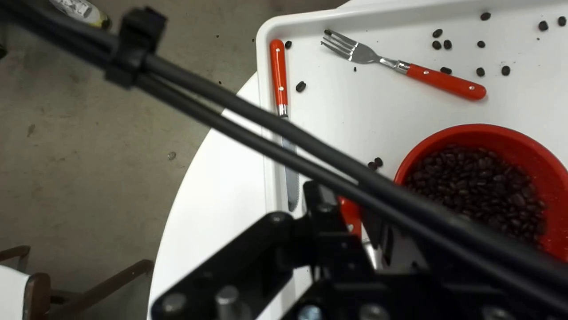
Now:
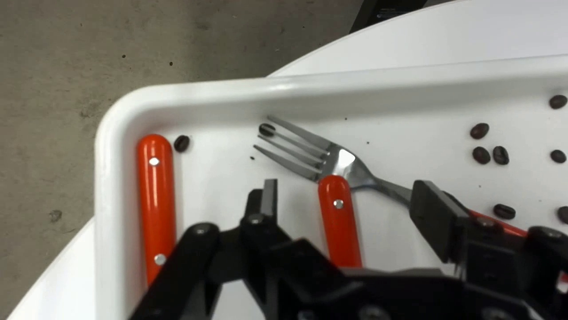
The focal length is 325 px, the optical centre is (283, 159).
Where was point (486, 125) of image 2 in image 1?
[441, 30]
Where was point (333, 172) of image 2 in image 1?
[357, 55]
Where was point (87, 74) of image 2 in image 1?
[191, 51]
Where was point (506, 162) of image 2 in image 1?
[450, 47]
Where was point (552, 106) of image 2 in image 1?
[481, 19]
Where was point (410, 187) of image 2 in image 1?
[397, 61]
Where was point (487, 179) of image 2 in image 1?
[439, 56]
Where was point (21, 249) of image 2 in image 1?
[150, 178]
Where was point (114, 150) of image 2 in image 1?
[264, 42]
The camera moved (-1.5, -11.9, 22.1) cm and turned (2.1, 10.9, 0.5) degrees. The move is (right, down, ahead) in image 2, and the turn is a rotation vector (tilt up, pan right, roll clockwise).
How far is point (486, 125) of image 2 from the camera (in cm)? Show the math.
In image 1: (441, 30)
Lens distortion: small
Without the rotation = (441, 30) rotated by (-2.1, -10.9, -0.5) degrees = (368, 51)
Shift in x = 368 - 486 = -118 px
Pixels from centre = 368 - 283 = 85 px
Depth = (focal length * move right - pixels from centre * move ahead) / shift = (325 * (-1.5) - 85 * 22.1) / (-118) = (-487.5 - 1878.5) / (-118) = -2366 / (-118) = 20.1 cm
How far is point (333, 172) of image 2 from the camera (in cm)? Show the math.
In image 1: (357, 55)
Lens distortion: small
Without the rotation = (357, 55) rotated by (-2.1, -10.9, -0.5) degrees = (293, 70)
Shift in y = 70 - 172 = -102 px
Pixels from centre = 70 - 159 = -89 px
Depth = (focal length * move down - pixels from centre * move ahead) / shift = (325 * (-11.9) - (-89) * 22.1) / (-102) = (-3867.5 - (-1966.9)) / (-102) = -1900.6 / (-102) = 18.6 cm
